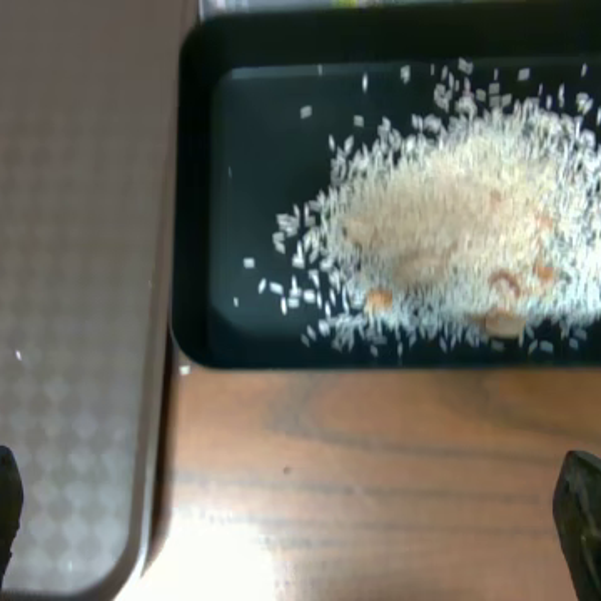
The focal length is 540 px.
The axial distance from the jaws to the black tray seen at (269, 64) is 11 inches.
